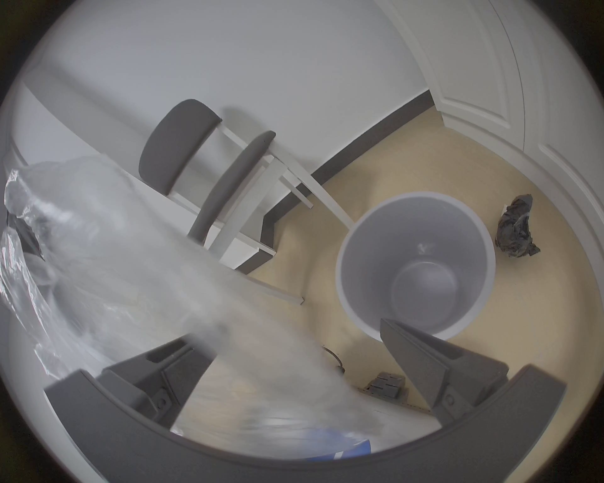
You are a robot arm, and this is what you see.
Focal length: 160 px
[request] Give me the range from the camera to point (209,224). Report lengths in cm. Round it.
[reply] 32
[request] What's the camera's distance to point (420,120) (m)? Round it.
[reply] 0.57
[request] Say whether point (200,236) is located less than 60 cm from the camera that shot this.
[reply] Yes.
